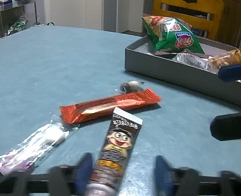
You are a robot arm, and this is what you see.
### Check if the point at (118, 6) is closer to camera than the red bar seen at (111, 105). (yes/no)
no

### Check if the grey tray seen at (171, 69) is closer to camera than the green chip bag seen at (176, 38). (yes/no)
yes

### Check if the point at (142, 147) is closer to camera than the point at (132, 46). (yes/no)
yes

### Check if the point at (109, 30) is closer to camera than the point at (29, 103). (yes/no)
no

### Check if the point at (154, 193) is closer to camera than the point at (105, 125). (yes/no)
yes

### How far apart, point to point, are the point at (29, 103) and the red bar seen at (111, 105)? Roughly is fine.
Approximately 5 inches.

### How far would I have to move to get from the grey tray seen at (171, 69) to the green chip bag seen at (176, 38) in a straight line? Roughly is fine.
The distance is about 3 inches.

